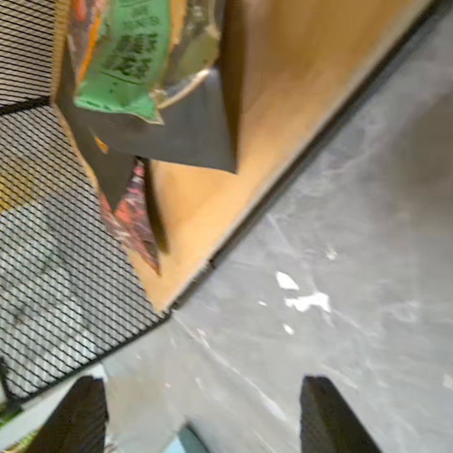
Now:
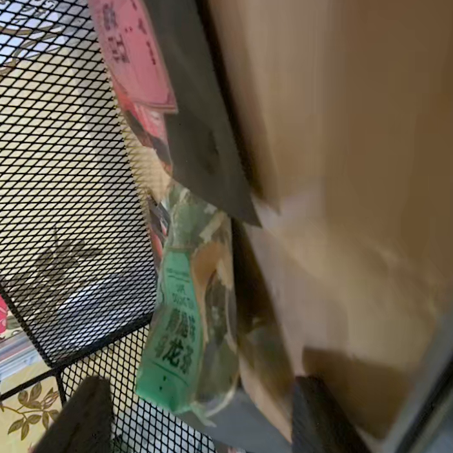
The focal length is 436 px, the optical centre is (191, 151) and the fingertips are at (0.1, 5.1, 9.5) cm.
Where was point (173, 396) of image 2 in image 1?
[124, 96]
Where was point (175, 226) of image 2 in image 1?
out of view
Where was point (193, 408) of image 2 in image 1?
[147, 101]
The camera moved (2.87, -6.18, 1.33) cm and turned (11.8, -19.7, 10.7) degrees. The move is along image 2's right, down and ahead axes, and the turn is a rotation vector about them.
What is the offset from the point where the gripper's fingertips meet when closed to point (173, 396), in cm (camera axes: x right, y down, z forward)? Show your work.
Match in image 1: (124, 96)
Lens distortion: small, but non-square pixels can throw off triangulation
Estimated depth ≈ 12.8 cm
Right of the camera ≈ -0.5 cm
Down from the camera ≈ 6.7 cm
Offset = (right, down, depth) - fingertips = (-0.5, 6.7, 12.8) - (0.1, 5.1, 9.5) = (-0.6, 1.6, 3.3) cm
Is that point where the fingertips would close? no
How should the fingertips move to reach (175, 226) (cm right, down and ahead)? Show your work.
Match in image 1: out of view, so can't triangulate
Estimated depth ≈ 14.7 cm
Right of the camera = (x - centre x) × depth / focal length = (175 - 191) × 14.7 / 436 = -0.5 cm
Down from the camera = (y - centre y) × depth / focal length = (226 - 151) × 14.7 / 436 = 2.5 cm
Offset = (right, down, depth) - fingertips = (-0.5, 2.5, 14.7) - (0.1, 5.1, 9.5) = (-0.6, -2.6, 5.2) cm
Is that point where the fingertips would close? no
